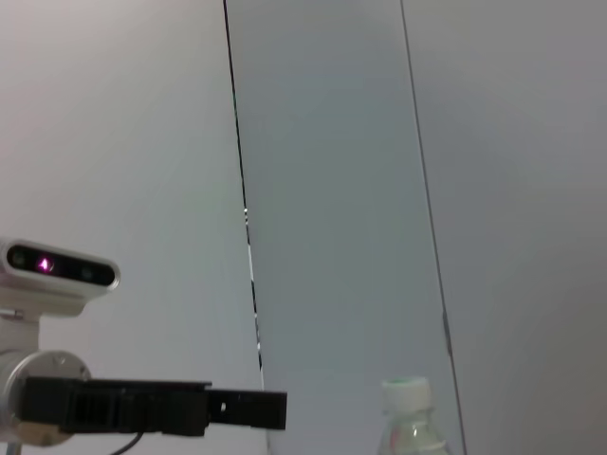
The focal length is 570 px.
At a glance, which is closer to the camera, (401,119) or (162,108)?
(401,119)

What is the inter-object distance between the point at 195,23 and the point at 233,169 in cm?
26.0

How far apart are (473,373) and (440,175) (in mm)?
219

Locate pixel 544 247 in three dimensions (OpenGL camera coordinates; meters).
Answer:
(0.225, -0.018, -0.553)

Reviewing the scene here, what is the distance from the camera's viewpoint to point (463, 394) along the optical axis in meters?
0.632

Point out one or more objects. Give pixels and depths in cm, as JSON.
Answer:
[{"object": "bottle cap", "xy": [407, 389], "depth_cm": 36.6}]

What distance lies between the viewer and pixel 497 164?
0.593 metres

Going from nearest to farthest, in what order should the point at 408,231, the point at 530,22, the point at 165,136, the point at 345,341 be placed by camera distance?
1. the point at 530,22
2. the point at 408,231
3. the point at 345,341
4. the point at 165,136

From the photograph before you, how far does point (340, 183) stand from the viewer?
2.596 ft

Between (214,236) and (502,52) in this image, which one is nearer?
(502,52)

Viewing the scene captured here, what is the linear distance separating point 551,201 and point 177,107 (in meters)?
0.627

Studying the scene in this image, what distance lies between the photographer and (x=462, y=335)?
631 millimetres

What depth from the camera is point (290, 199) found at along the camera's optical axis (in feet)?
2.906

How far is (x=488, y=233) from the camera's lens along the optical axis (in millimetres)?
601

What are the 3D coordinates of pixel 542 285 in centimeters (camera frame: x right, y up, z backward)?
(22.4, -5.5, -55.6)

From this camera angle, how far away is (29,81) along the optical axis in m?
0.827

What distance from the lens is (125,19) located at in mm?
926

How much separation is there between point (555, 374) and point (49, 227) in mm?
666
